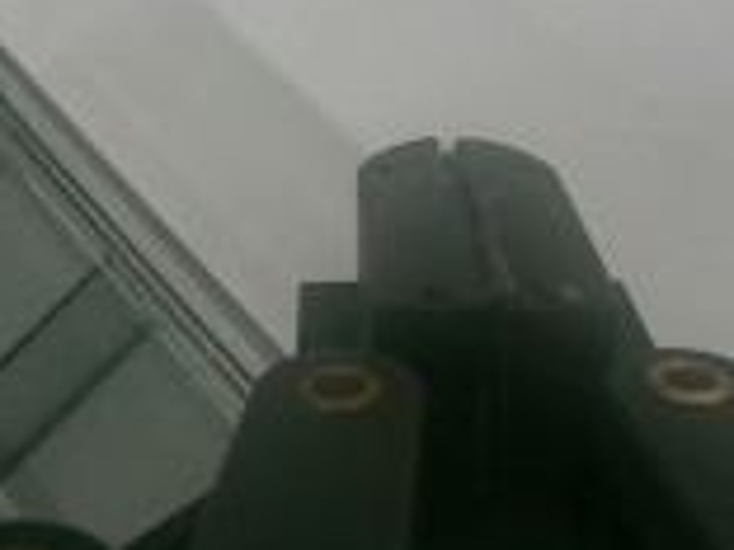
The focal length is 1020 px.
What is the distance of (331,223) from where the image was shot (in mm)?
176

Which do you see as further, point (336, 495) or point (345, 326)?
point (345, 326)

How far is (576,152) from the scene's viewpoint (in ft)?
0.556

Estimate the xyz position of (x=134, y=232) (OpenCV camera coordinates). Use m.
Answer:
(-0.042, -0.008, 0.183)

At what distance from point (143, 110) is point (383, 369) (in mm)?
125

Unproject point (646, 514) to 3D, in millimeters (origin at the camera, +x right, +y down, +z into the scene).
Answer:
(19, 16, 68)

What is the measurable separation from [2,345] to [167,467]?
0.039 meters

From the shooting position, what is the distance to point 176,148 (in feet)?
0.612

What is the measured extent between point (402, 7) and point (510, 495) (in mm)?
119

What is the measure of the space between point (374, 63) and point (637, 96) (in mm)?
46

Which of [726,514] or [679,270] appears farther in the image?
[679,270]

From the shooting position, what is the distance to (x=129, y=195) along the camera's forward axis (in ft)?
0.609

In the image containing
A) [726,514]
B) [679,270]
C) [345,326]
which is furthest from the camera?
[679,270]

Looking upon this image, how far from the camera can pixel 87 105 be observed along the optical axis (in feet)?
0.633

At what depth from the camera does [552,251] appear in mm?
92

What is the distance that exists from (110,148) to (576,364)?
0.128m

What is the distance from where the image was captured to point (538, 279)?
0.086m

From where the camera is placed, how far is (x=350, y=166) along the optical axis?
17.8cm

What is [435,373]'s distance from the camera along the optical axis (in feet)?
0.276

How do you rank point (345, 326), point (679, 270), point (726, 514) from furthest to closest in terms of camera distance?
1. point (679, 270)
2. point (345, 326)
3. point (726, 514)

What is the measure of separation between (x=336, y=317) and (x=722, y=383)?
0.109ft

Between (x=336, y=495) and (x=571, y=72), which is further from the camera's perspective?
(x=571, y=72)

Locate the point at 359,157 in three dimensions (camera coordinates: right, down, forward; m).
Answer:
(-0.001, -0.021, 0.178)
